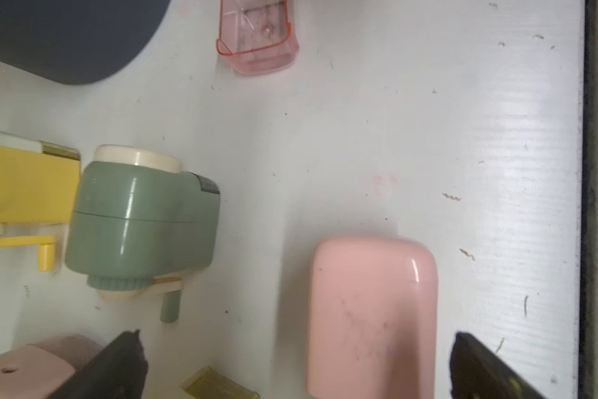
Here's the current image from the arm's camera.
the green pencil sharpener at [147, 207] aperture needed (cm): 8.8
